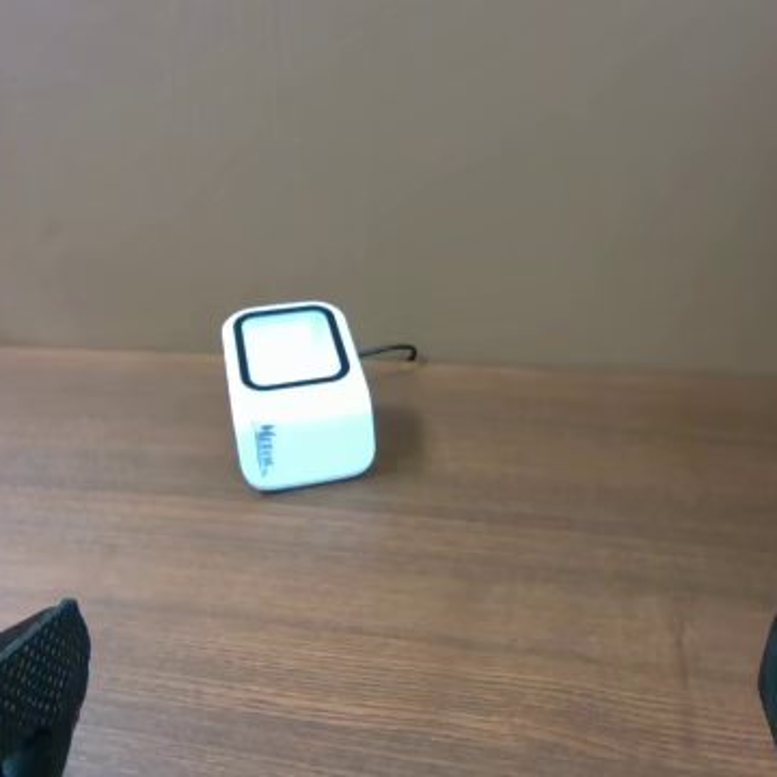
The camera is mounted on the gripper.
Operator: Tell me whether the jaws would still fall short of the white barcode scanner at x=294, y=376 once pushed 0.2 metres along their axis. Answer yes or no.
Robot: yes
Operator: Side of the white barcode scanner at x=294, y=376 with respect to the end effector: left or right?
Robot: left
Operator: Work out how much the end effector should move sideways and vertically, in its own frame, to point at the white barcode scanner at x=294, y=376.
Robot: 0.088 metres to the left; 0.115 metres down
